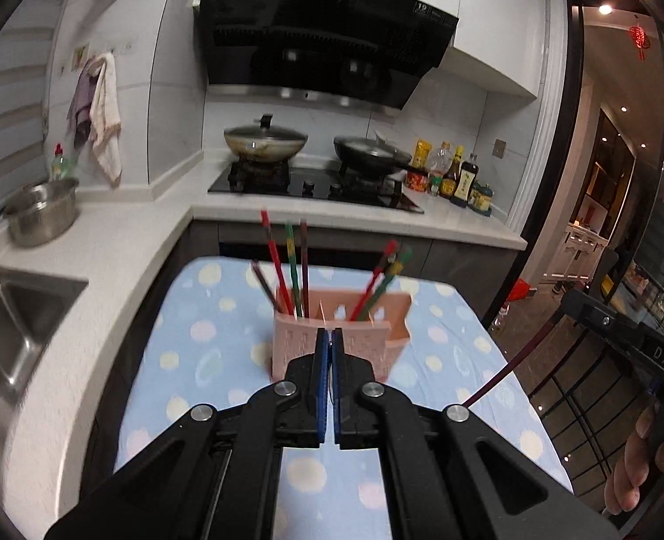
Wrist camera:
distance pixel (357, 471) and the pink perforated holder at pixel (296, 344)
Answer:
~18.7 centimetres
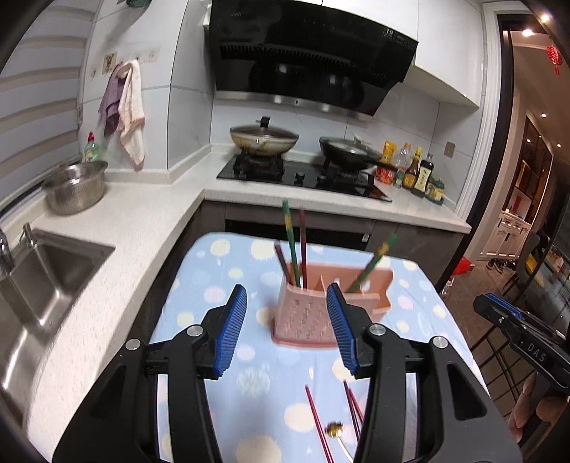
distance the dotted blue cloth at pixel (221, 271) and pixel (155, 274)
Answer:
~15.1 centimetres
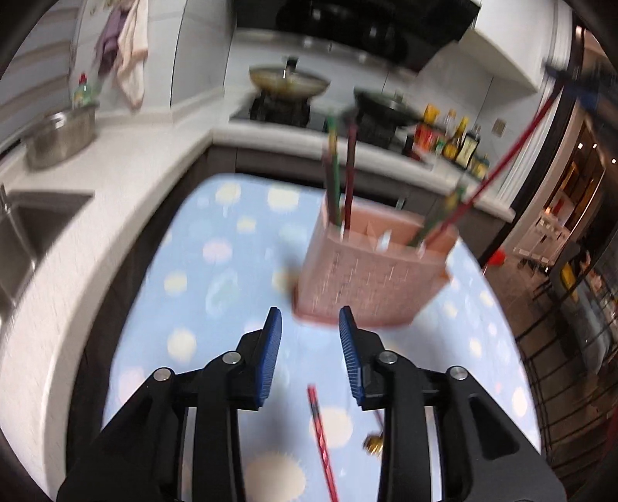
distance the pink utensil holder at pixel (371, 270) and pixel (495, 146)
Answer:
~133.4 centimetres
